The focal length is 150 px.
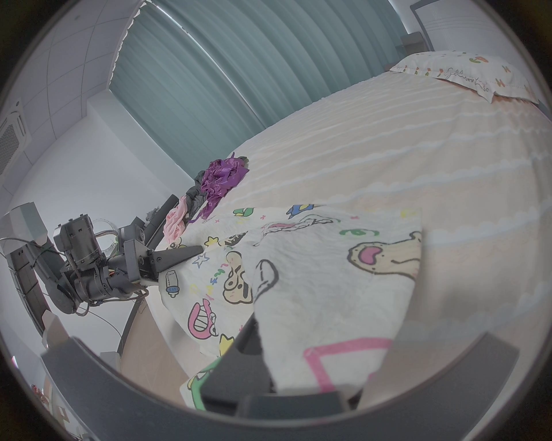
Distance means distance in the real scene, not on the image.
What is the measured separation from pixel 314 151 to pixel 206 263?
0.320 m

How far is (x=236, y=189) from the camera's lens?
1.581 ft

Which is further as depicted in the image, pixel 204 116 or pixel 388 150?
pixel 204 116

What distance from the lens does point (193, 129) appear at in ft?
5.198

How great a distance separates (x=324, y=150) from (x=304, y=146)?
9.8 cm

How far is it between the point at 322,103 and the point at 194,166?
6.849 feet

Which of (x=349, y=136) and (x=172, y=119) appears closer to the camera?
(x=349, y=136)

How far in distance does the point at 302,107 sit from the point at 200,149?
144.4 cm

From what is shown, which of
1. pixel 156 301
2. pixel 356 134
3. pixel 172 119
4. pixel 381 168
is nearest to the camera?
pixel 381 168

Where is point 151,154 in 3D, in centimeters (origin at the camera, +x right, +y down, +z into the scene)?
(-195.8, -105.1, 180.2)

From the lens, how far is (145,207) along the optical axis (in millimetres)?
1874

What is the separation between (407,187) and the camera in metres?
0.137

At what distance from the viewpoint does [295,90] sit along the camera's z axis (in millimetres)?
1068

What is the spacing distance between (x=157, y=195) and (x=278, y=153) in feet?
8.082

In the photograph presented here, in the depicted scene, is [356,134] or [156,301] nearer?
[356,134]

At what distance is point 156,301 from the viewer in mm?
324

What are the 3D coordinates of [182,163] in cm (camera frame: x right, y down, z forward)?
(-153.6, -94.2, 211.0)

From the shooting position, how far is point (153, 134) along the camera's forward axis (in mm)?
1720

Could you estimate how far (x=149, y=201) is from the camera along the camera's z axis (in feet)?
6.285

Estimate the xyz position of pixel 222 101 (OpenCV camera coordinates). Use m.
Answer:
(-0.565, -1.268, 1.267)

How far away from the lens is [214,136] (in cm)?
163.2

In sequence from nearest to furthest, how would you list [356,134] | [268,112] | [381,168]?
[381,168] < [356,134] < [268,112]

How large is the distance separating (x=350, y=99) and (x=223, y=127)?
149.2 centimetres
